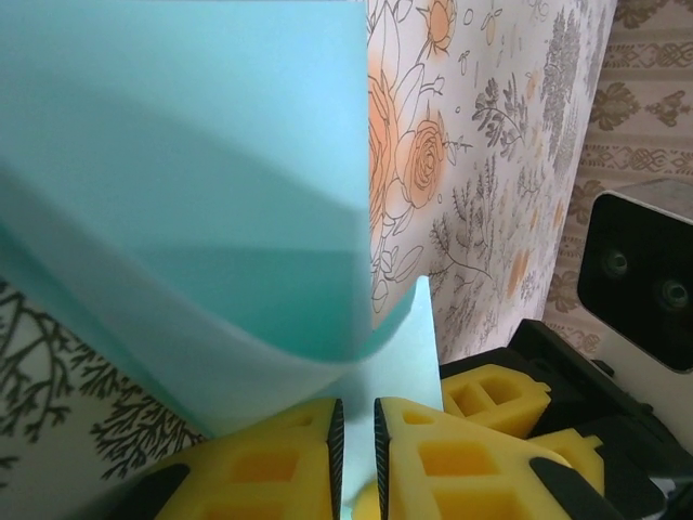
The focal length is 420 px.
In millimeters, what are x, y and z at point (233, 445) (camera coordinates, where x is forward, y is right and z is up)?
(69, -19, -31)

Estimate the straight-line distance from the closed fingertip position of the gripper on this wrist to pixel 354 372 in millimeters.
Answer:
11

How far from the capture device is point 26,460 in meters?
0.048

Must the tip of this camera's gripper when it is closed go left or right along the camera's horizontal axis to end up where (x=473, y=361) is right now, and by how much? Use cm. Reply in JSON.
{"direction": "right", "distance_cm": 4.0}

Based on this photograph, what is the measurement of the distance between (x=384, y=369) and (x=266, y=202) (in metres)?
0.049

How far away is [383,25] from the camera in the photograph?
0.297 feet

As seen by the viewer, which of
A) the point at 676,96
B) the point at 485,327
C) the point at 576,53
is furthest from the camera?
the point at 676,96

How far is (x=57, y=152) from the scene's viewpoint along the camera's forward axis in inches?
1.69

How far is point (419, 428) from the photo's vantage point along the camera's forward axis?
73 mm

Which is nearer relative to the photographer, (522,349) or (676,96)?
(522,349)

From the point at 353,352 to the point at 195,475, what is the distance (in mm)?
51

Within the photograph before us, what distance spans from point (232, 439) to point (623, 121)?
70.9 centimetres

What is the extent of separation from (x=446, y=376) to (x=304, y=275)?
0.247 ft

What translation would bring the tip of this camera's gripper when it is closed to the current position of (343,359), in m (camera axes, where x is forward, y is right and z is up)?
(0.008, -0.003, 0.011)

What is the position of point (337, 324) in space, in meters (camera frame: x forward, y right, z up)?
(0.096, -0.003, -0.014)

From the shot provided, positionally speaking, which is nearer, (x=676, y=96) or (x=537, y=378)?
(x=537, y=378)

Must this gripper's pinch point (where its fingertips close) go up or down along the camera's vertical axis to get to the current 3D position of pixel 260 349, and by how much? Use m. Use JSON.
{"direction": "up", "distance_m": 0.019}

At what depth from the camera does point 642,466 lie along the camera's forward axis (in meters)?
0.105

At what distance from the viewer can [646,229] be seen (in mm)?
110

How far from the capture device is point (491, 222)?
0.709ft

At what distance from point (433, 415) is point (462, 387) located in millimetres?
57

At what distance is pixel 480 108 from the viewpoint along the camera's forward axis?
16.1cm

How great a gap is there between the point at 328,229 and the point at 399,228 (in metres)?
0.041

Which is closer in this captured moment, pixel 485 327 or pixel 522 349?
pixel 522 349

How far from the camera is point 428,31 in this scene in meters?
0.110

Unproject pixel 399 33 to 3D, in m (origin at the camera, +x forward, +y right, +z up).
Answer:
(0.097, 0.011, 0.053)

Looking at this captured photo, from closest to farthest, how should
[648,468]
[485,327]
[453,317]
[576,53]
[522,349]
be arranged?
[648,468], [522,349], [453,317], [485,327], [576,53]
